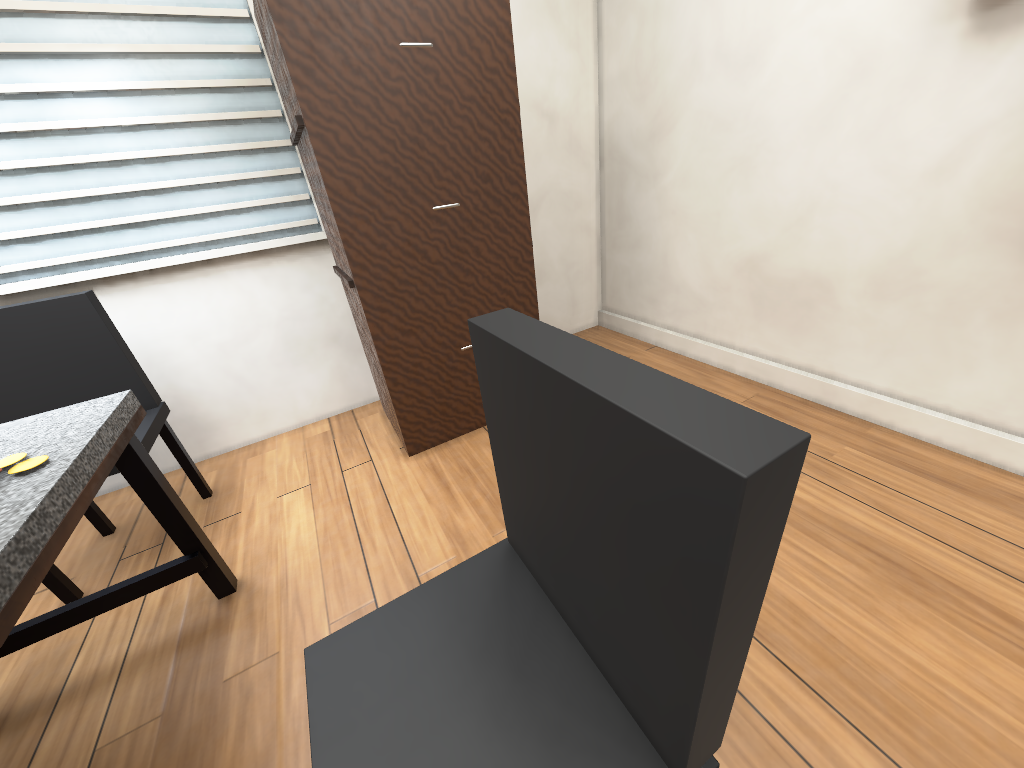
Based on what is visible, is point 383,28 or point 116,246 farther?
point 116,246

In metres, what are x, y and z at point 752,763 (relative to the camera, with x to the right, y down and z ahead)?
(0.497, 0.785, 0.804)

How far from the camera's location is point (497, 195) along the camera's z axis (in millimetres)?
1626

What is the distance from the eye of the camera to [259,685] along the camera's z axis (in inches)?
41.46

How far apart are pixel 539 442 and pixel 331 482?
1599 mm

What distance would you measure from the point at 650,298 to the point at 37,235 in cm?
293.9

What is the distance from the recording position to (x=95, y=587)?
1414 millimetres

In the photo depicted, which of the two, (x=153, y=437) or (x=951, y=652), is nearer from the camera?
(x=951, y=652)

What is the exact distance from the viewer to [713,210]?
2023 millimetres

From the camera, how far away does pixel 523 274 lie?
5.969 ft

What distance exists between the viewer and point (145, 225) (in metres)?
1.620

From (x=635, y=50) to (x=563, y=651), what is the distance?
2.749m

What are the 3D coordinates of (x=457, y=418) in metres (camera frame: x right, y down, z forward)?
(-0.270, 0.171, 1.927)

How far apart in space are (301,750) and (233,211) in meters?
1.980

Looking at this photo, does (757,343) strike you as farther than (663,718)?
Yes

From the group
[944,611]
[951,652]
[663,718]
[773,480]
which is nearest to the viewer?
[773,480]

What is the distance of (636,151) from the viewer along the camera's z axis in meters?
2.312

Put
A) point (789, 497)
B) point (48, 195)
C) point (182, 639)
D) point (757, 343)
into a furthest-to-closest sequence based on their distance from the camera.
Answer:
point (757, 343)
point (48, 195)
point (182, 639)
point (789, 497)

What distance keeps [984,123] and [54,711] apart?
3189 mm

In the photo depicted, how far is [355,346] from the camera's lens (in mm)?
2245

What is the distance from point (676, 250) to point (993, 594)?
6.142ft

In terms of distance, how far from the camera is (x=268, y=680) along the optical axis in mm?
1062

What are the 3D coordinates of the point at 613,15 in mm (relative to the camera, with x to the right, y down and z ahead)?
(562, -2041, 2154)
